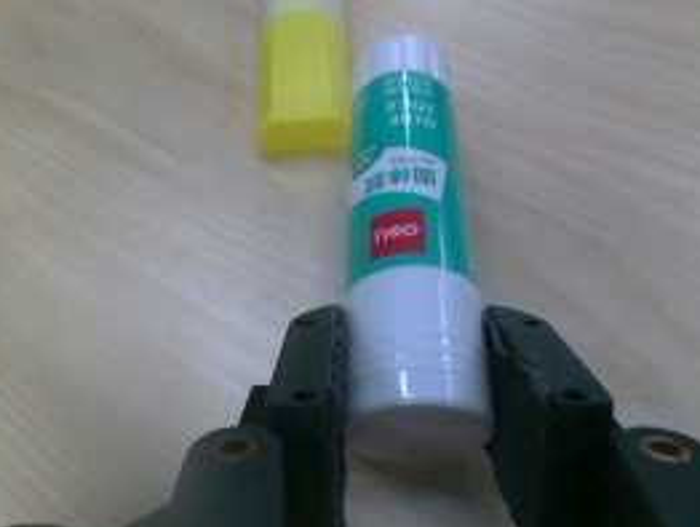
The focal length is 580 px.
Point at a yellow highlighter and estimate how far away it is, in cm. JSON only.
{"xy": [305, 73], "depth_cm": 15.0}
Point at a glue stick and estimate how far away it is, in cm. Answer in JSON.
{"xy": [412, 201], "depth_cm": 9.9}
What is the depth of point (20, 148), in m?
0.162
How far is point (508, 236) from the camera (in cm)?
13.9
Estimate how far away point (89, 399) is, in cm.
12.3
